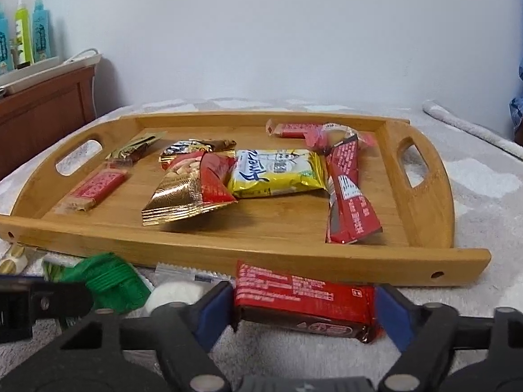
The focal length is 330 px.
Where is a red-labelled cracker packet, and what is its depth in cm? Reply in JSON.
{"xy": [276, 298], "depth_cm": 13.5}
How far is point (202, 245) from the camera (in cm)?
17.9
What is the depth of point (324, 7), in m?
0.573
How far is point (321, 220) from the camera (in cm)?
23.1
